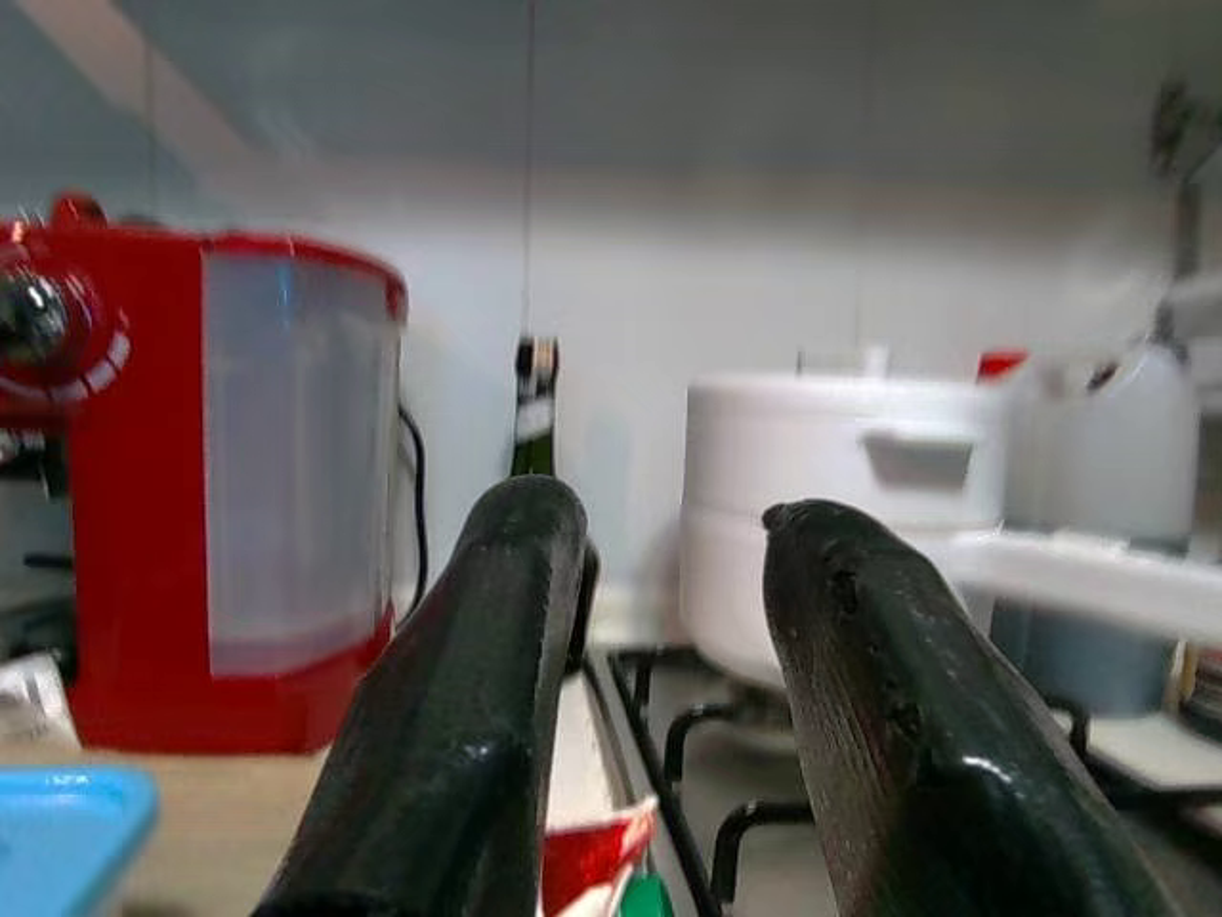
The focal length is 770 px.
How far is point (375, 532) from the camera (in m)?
0.481
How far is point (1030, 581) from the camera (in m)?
0.393
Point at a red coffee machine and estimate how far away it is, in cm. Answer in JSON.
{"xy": [201, 383], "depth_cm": 39.8}
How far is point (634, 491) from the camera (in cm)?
66.2
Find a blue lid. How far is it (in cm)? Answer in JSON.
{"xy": [73, 822], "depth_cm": 21.8}
